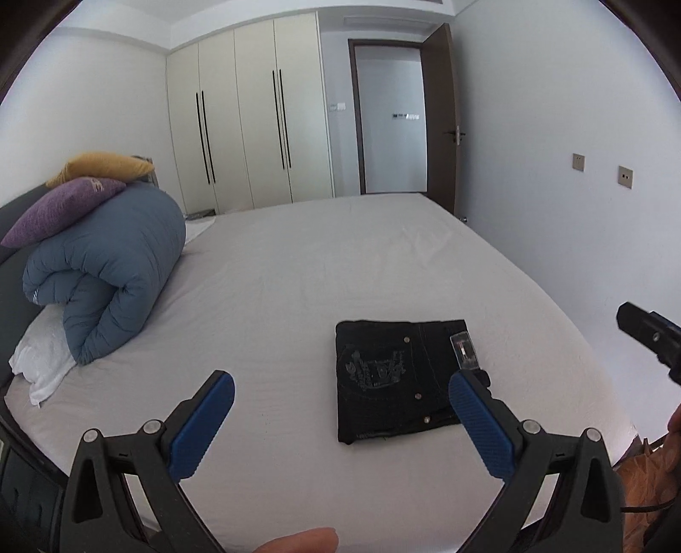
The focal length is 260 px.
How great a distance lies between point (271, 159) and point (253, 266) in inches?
66.36

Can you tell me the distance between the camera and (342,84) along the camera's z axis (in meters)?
2.051

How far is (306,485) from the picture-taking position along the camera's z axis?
0.310 metres

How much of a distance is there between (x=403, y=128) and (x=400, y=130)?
5.6 centimetres

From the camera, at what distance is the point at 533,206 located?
1.255 metres

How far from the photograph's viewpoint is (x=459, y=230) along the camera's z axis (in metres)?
1.026

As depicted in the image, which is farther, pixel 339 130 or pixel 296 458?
pixel 339 130

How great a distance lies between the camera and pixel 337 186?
249.2 centimetres

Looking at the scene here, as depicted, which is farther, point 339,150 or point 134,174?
point 339,150

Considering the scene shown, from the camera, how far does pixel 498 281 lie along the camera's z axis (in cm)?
68.1

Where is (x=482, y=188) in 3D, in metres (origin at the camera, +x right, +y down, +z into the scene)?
(1.176, -0.868, 1.796)

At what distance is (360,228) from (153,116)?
7.922ft

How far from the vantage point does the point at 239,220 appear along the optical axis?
5.234ft

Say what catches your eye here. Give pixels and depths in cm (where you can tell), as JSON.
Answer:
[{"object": "black pants", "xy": [400, 379], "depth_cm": 44.7}, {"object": "white bed", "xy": [298, 272], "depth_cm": 87.4}, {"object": "rolled blue duvet", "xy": [107, 272]}, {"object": "yellow pillow", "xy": [102, 166]}, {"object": "purple pillow", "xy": [64, 204]}]

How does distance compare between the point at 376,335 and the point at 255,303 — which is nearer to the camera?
the point at 376,335

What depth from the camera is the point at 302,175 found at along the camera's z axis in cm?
226.1

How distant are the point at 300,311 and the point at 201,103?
98.49 inches

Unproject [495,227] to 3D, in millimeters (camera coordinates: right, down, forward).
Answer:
(1231, -524, 1754)
